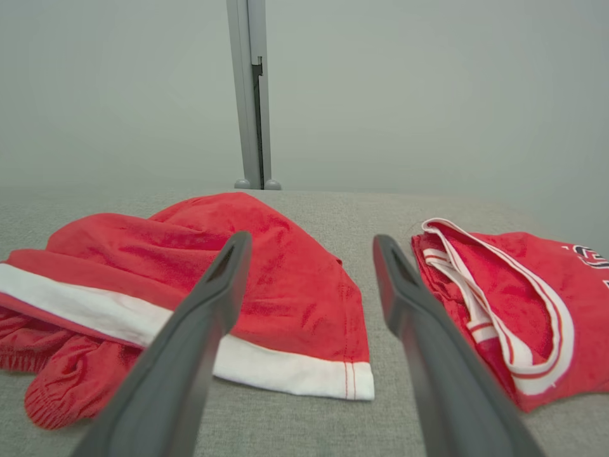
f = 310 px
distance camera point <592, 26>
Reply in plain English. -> The depth at point <592, 26> is 51.6 centimeters.
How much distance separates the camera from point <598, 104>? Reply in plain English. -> The camera's distance to point <598, 104> comes out to 58.1 centimeters.
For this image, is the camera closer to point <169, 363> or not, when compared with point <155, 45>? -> Yes
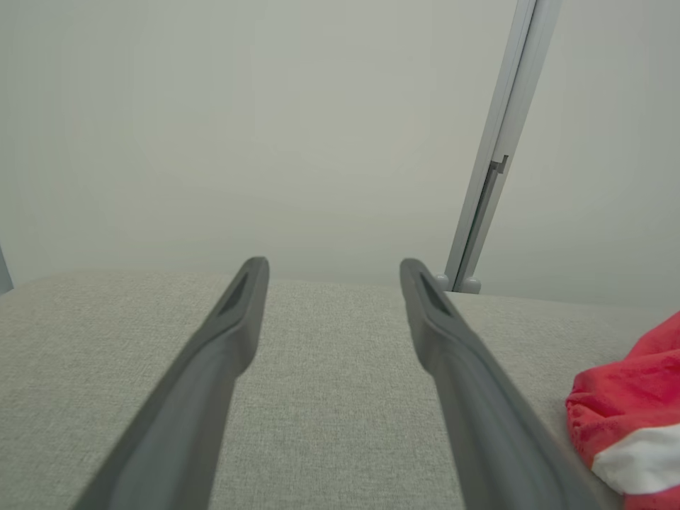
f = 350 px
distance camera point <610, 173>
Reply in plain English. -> The depth at point <610, 173> is 64.8 centimeters.
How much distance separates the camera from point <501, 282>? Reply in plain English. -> The camera's distance to point <501, 282> comes out to 76.9 centimeters.
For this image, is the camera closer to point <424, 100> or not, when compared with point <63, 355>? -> No
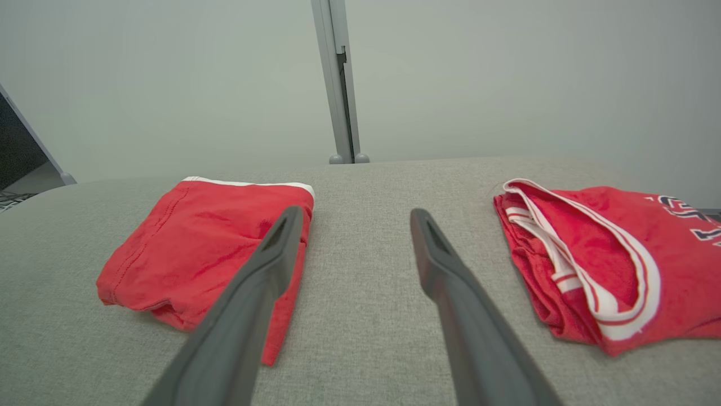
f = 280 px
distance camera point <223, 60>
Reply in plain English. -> The depth at point <223, 60> is 64.6 centimeters.
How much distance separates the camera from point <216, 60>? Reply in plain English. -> The camera's distance to point <216, 60> comes out to 64.7 centimeters.
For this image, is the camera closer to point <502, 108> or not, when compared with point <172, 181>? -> No
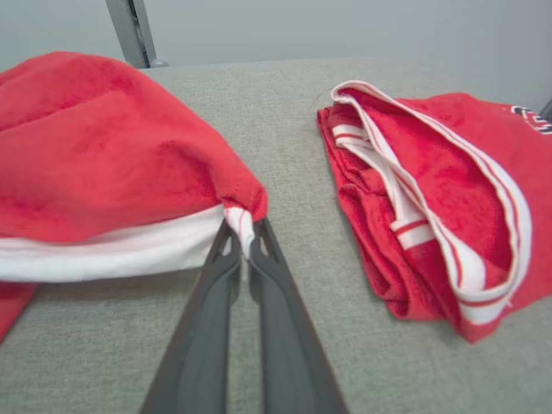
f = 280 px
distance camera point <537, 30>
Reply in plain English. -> The depth at point <537, 30> is 59.6 centimeters.
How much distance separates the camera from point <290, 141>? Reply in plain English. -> The camera's distance to point <290, 141> comes out to 21.4 centimeters.
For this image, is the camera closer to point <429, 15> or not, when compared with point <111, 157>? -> No
